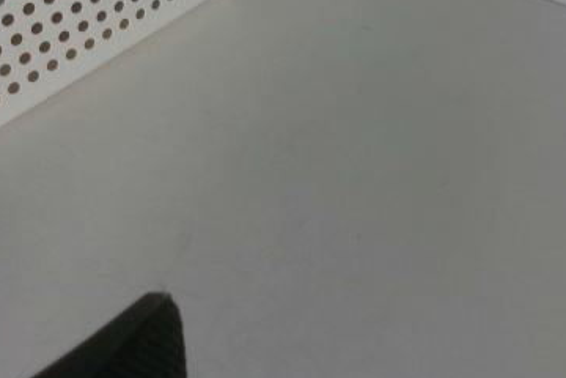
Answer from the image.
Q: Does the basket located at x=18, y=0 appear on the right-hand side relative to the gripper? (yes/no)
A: No.
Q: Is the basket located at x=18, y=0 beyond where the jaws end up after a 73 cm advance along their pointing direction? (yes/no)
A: No.
